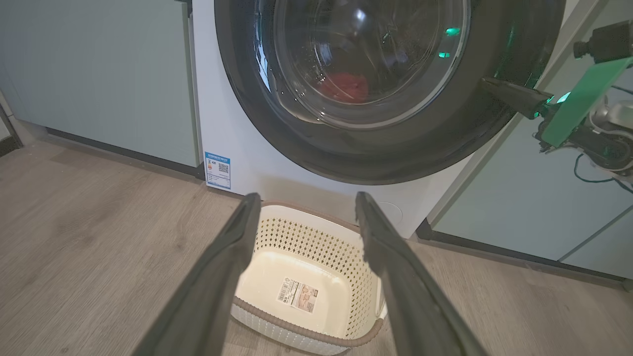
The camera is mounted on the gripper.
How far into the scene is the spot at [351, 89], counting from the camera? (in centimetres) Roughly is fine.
Somewhere near 48 centimetres.

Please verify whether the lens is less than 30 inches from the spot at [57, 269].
Yep.

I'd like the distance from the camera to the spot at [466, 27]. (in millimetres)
The camera is 361 millimetres from the spot at [466, 27].

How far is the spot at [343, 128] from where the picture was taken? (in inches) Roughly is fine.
Around 19 inches.

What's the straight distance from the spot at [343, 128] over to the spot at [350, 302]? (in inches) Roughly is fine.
It comes to 15 inches.

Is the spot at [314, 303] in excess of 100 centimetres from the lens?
Nope.

